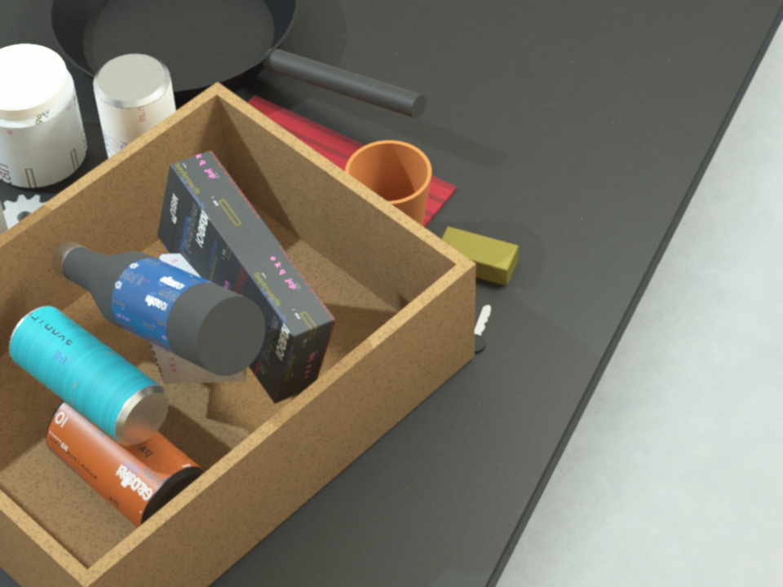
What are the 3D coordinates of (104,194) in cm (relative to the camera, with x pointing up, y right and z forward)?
(8.2, -23.9, 155.9)

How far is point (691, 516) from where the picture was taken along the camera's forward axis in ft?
7.190

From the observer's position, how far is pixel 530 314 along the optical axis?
159.6 centimetres

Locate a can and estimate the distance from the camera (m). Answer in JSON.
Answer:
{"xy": [120, 465], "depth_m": 1.426}

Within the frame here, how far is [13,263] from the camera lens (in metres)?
1.519

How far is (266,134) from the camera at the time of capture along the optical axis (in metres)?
1.577

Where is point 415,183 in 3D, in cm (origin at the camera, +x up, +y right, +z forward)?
(9.5, 2.1, 161.8)

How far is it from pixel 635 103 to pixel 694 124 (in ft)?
0.193

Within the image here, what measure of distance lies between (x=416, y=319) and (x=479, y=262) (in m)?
0.173

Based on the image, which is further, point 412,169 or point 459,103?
point 459,103

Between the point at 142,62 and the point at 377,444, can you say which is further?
the point at 142,62

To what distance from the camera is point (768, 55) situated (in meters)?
2.676

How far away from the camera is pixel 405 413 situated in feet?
5.010

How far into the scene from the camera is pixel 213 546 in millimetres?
1403

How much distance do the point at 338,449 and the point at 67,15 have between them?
58.4 cm

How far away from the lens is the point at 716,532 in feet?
7.142

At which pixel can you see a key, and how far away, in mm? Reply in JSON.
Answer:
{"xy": [480, 329], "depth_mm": 1583}

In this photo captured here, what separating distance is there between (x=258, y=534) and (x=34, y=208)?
0.403 meters

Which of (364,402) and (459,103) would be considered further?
(459,103)
